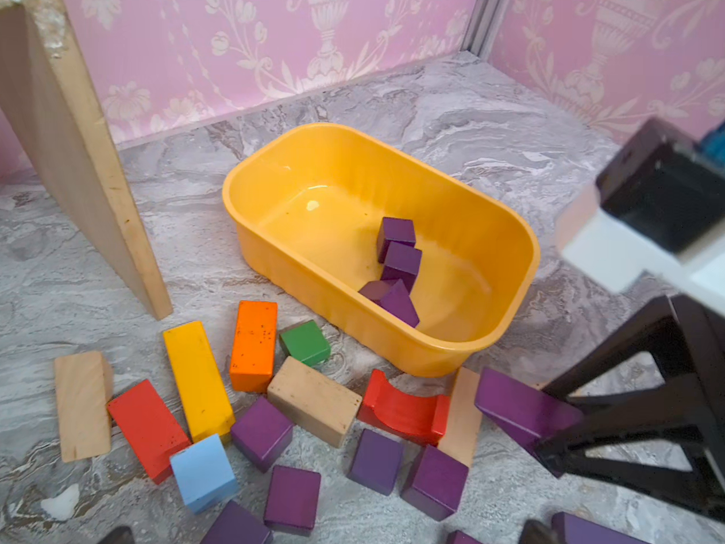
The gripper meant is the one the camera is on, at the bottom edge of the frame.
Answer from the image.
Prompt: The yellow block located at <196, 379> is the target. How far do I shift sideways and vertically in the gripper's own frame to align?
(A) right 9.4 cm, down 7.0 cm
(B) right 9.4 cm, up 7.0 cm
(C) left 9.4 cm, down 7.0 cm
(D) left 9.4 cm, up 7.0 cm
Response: C

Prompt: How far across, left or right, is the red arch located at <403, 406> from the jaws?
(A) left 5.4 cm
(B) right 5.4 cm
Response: B

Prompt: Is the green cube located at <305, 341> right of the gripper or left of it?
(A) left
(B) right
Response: A

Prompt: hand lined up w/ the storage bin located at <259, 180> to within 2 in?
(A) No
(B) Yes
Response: A

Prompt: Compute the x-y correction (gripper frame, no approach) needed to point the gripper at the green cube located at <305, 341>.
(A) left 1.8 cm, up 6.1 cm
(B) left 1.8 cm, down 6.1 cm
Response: B

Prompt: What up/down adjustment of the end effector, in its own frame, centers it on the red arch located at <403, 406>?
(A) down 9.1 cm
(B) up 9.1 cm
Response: A

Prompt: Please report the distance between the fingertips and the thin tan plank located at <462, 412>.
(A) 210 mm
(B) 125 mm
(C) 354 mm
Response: A

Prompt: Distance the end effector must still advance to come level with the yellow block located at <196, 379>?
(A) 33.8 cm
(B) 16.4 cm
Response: B

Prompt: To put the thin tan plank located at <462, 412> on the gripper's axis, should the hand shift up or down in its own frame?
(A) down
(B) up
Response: A

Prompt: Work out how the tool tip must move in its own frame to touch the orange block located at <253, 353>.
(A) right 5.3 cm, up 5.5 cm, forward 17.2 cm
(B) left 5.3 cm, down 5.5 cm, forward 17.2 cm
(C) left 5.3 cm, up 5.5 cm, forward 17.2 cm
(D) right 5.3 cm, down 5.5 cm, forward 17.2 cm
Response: B

